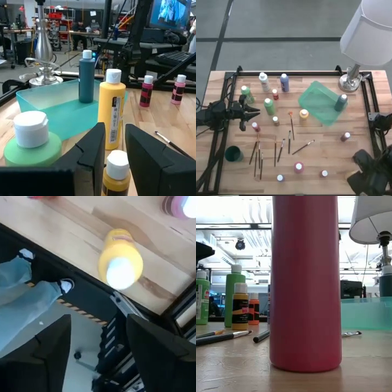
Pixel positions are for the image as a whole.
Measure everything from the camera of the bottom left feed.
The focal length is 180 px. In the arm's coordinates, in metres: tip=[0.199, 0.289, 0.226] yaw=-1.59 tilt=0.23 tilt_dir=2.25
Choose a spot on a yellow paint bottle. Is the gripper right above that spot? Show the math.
Yellow paint bottle: at (120, 261)
Where the gripper would land: (110, 276)
Gap right in the picture ≈ 0.007 m
Gap up in the picture ≈ 0.013 m
Picture right, in the arm's axes = (cos(yaw), sin(yaw)) = (cos(-1.59), sin(-1.59)) = (-0.019, -1.000)
Picture up, in the arm's axes = (-sin(yaw), cos(yaw)) = (1.000, -0.019)
Move = gap right × picture right + gap up × picture up = 0.007 × (-0.019, -1.000) + 0.013 × (1.000, -0.019) = (0.013, -0.007) m
Goal = tip + move = (0.199, 0.289) + (0.013, -0.007) = (0.212, 0.282) m
Length of the move = √(0.013² + (-0.007)²) = 0.015 m
Lined up (within 0.02 m)? 0.015 < 0.02, so yes
